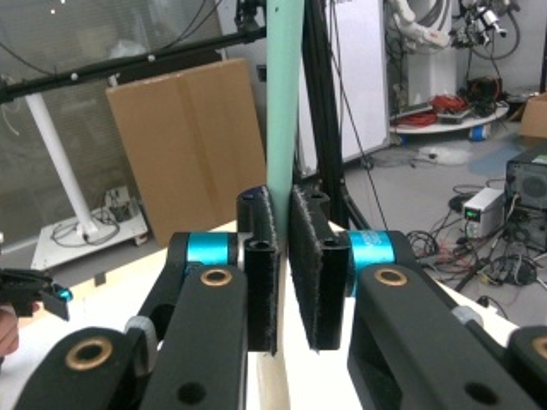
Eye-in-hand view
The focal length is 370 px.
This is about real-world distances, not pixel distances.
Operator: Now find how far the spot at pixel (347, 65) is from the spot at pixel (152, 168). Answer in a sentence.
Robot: The actual distance between the spot at pixel (152, 168) and the spot at pixel (347, 65) is close to 1.28 m.
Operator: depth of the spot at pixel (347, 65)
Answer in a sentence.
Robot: Along the camera's viewing axis, the spot at pixel (347, 65) is 2.23 m out.
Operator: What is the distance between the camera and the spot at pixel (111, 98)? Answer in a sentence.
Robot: The distance between the lens and the spot at pixel (111, 98) is 1.72 m.
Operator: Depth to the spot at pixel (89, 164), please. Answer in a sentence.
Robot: The camera is separated from the spot at pixel (89, 164) by 2.36 m.
